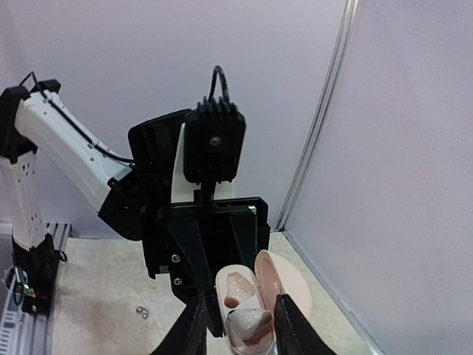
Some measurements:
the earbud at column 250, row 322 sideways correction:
Right by 0.004 meters.
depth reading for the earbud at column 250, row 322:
0.092 meters.
